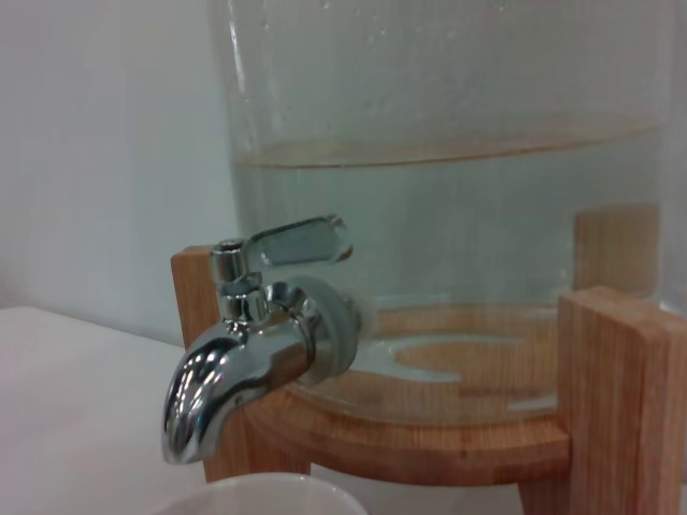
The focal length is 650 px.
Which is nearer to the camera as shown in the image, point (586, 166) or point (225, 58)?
point (586, 166)

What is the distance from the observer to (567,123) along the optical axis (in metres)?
0.184

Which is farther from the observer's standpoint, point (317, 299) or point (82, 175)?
point (82, 175)

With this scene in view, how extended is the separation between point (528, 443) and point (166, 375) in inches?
14.78

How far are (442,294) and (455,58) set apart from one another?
66 mm

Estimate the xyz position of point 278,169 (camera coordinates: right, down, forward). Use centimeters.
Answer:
(-1.9, -2.7, 19.6)

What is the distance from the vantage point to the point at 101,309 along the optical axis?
2.043ft

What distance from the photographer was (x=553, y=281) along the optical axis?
0.193m

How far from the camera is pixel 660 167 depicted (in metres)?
0.284

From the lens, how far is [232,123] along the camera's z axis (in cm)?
43.9

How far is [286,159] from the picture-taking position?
19.4 cm

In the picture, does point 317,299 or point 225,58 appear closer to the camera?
point 317,299

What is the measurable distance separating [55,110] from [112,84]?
0.297 feet

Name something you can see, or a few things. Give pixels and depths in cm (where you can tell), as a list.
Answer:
- faucet (259, 334): 18.3 cm
- glass drink dispenser (452, 173)

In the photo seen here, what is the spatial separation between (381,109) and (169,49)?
327mm

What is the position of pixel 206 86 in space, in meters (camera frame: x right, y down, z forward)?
(-0.093, -0.117, 0.449)

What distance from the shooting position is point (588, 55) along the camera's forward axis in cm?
18.1

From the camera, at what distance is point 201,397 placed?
0.173 metres
